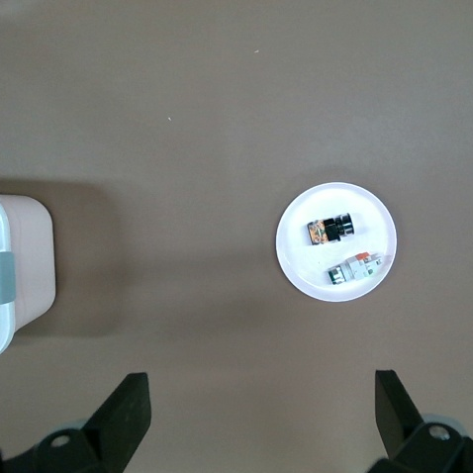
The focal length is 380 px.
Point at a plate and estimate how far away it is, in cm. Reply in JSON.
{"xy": [306, 262], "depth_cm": 60.8}
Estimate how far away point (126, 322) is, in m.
0.632
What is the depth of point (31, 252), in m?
0.540
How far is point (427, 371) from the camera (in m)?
0.628
